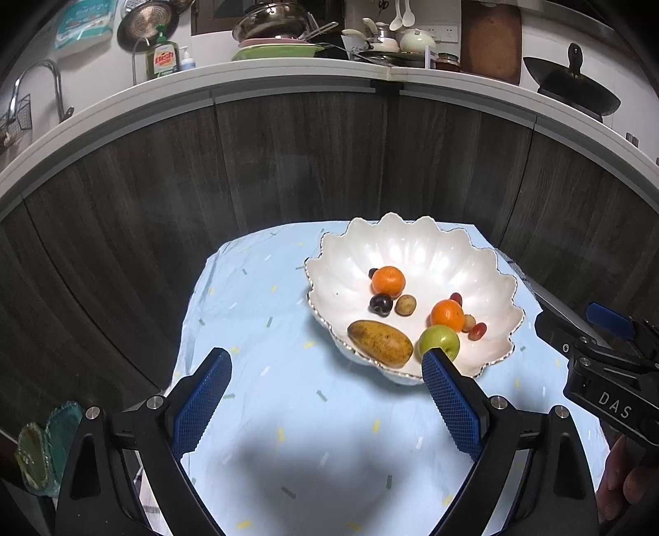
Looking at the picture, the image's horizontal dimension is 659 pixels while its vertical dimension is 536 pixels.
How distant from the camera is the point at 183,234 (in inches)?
16.98

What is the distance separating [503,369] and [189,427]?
1.110 ft

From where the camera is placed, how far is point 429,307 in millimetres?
330

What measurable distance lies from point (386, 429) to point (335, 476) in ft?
0.231

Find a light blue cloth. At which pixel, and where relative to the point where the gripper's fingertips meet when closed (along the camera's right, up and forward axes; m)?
(264, 330), offset (-0.079, -0.029, 0.180)

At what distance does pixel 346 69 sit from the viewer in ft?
1.324

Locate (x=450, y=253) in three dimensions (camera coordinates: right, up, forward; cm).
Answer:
(19.7, 4.2, 36.9)

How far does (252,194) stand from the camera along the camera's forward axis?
0.484 meters

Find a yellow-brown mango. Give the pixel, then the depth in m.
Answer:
(380,343), 0.245 m

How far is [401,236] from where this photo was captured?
1.283 feet

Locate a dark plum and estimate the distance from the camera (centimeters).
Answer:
(380, 304), 31.1 centimeters

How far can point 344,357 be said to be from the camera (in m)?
0.285

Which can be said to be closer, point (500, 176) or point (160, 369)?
point (500, 176)

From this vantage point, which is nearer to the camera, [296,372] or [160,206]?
[296,372]

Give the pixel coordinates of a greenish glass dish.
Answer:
(45,450)

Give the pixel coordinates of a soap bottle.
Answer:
(162, 56)

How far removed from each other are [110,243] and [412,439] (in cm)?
54.7

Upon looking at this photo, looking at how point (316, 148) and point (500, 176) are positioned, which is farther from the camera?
point (316, 148)

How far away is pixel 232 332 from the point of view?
30.5 cm

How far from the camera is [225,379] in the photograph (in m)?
0.100

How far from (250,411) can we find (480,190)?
23.15 inches

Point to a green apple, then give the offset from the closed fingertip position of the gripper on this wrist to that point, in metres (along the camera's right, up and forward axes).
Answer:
(440, 340), offset (0.119, -0.029, 0.111)

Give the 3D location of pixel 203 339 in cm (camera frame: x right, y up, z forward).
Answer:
(-15.8, -7.6, 29.2)
